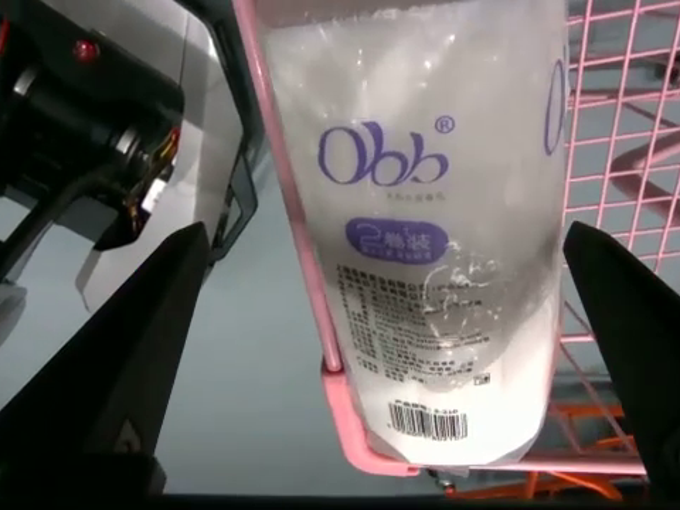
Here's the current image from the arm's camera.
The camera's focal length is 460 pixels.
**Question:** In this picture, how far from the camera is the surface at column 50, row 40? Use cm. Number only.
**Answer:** 58.8

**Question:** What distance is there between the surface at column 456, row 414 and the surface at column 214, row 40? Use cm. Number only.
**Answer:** 56.9

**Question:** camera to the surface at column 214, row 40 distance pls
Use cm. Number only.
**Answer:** 57.7

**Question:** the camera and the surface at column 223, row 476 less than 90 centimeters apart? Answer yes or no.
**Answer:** No.

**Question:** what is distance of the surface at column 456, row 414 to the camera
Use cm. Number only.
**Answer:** 14.3

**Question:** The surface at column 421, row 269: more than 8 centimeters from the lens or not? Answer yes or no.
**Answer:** Yes.

